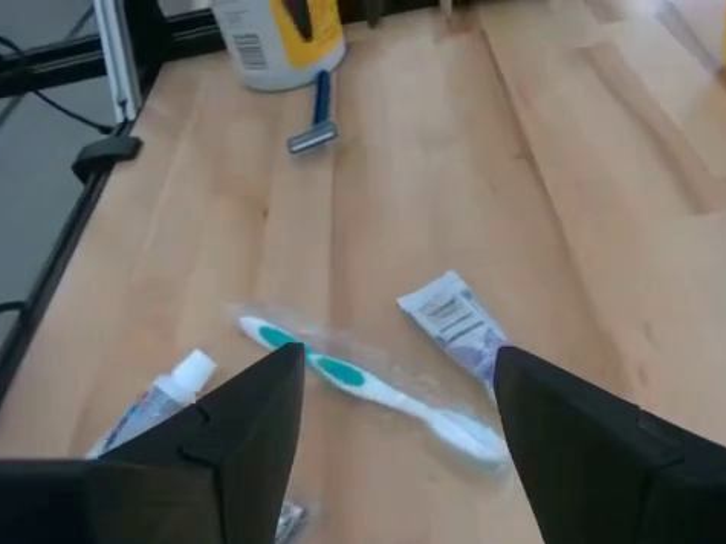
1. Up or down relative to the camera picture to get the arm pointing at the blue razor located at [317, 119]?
up
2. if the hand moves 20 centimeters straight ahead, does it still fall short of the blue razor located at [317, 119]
yes
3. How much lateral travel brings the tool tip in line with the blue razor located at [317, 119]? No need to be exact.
5 centimeters to the left
